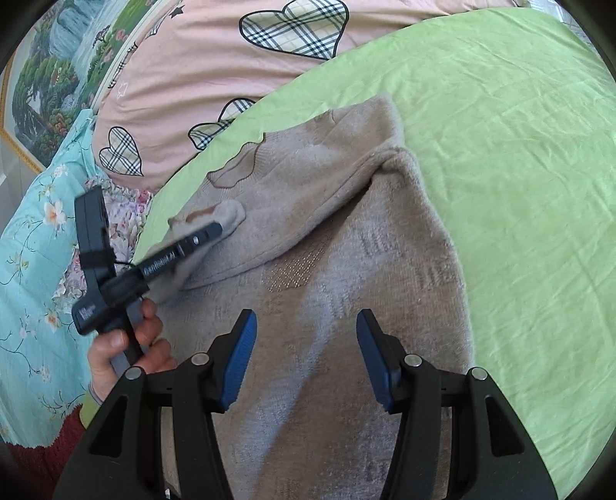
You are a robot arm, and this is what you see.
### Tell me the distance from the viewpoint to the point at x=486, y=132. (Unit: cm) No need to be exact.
15 cm.

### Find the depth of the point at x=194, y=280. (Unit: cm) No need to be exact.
28 cm.

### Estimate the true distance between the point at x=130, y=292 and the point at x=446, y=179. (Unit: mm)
259 mm.

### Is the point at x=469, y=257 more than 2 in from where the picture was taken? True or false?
True.

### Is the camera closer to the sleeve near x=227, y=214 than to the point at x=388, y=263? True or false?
False.

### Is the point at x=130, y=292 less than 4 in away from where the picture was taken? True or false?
False.

